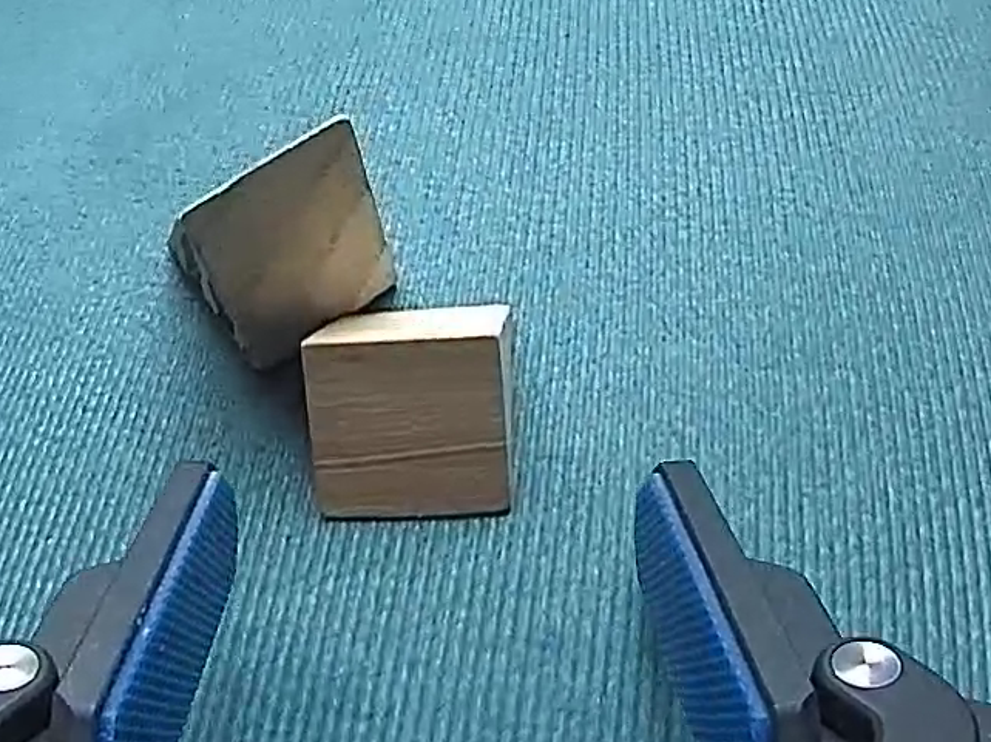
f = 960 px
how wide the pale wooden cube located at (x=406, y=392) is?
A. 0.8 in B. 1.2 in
B.
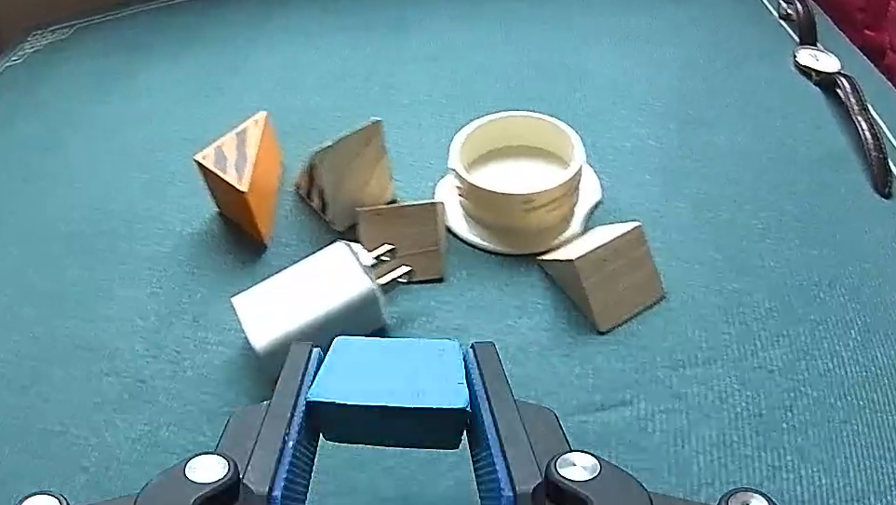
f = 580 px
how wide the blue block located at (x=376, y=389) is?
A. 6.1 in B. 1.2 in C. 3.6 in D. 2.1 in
B.
